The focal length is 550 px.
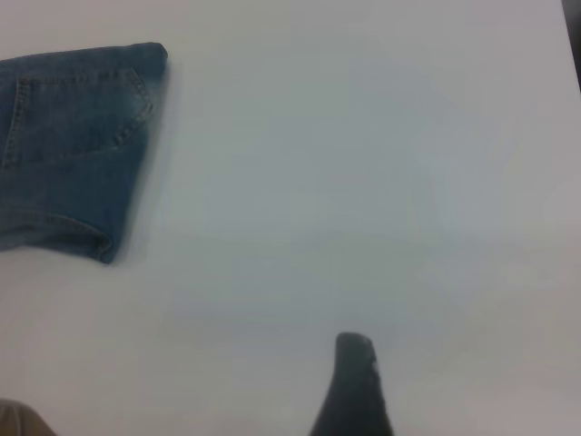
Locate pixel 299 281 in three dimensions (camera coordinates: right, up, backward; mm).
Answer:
(11, -49, -469)

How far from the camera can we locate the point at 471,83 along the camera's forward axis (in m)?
0.576

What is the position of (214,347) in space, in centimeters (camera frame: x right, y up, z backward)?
(-5.7, -10.0, -44.4)

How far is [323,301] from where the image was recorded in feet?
1.502

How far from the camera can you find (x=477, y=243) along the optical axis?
0.475 m

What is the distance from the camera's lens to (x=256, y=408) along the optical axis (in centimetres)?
41.7

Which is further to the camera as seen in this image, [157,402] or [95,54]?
[95,54]

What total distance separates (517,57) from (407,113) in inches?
5.59

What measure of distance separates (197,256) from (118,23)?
1.120ft

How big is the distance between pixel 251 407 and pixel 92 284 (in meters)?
0.178

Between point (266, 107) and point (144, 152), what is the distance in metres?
0.134

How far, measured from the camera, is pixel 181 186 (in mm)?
531

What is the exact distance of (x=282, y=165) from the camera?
0.536m

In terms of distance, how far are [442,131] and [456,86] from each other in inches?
2.51

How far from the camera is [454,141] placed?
1.760 ft

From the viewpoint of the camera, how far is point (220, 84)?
0.601 meters

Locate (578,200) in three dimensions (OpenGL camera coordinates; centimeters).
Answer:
(25.7, 2.0, -49.0)

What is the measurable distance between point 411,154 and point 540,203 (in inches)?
4.77

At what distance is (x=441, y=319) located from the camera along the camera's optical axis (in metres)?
0.442
